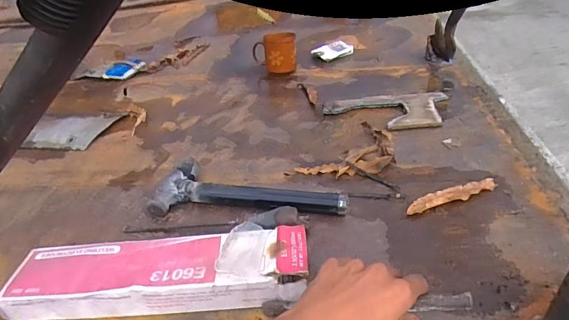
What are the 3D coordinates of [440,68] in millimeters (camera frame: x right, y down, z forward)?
(336, -197, 844)

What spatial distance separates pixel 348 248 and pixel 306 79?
485 mm

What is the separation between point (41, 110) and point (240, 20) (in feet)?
3.541

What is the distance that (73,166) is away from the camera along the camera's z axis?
661 millimetres

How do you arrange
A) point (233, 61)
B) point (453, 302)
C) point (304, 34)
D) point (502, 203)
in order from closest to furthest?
1. point (453, 302)
2. point (502, 203)
3. point (233, 61)
4. point (304, 34)

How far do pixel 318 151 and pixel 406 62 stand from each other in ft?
1.306

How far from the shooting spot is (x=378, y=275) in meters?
0.317

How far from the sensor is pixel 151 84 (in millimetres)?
907

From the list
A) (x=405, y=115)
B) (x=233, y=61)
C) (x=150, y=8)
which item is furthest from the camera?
(x=150, y=8)

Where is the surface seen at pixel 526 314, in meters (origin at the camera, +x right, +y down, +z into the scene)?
(0.234, 0.150, 0.379)

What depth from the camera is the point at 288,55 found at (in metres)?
0.851

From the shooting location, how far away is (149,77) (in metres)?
0.945

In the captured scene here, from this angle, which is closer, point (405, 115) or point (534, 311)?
point (534, 311)

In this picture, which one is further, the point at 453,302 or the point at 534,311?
the point at 534,311

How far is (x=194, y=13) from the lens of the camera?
1.367 meters

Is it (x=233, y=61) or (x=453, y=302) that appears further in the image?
(x=233, y=61)

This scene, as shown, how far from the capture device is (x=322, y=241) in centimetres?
47.8

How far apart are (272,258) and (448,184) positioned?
0.926 feet

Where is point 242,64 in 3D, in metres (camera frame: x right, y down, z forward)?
(-0.103, -0.235, 0.965)

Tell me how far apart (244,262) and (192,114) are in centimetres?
44.5

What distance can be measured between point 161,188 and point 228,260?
187 millimetres

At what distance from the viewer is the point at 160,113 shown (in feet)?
2.596

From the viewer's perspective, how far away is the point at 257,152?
2.126 ft
